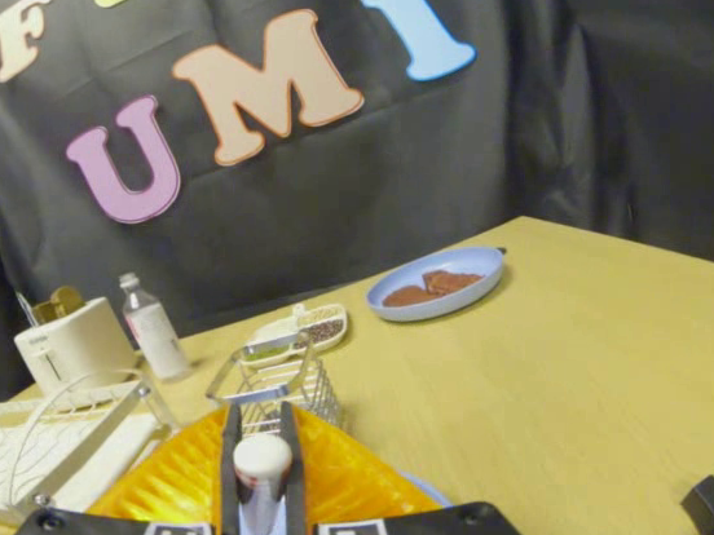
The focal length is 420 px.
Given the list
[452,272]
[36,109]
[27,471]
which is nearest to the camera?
[27,471]

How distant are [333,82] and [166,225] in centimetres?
56.2

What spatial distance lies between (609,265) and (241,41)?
91.9 centimetres

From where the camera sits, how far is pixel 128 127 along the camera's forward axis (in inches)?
34.99

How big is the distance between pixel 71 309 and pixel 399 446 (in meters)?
0.621

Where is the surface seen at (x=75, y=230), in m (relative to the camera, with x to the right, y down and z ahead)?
(-0.743, -0.106, 0.948)

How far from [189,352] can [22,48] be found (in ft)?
3.855

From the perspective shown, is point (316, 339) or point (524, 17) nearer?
point (316, 339)

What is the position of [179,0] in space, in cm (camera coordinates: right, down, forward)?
(-41.3, -78.7, 80.4)

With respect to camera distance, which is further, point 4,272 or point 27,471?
point 4,272

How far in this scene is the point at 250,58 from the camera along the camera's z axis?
2.790 feet

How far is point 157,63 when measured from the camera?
2.785 ft

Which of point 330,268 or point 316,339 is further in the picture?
point 330,268

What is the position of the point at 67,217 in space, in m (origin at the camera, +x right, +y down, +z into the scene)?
(-0.767, -0.147, 0.939)

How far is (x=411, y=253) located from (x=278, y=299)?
335 millimetres

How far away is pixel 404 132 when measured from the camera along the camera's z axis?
2.918 ft

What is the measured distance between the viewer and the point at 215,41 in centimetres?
83.6

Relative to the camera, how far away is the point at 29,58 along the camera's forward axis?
82.2 cm

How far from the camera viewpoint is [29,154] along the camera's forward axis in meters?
0.900

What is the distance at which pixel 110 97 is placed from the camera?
34.14 inches

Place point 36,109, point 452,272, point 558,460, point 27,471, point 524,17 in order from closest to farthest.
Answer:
point 558,460
point 27,471
point 452,272
point 524,17
point 36,109

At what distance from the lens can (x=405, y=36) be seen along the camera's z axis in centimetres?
82.9

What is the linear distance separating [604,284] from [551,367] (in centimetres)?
17.2
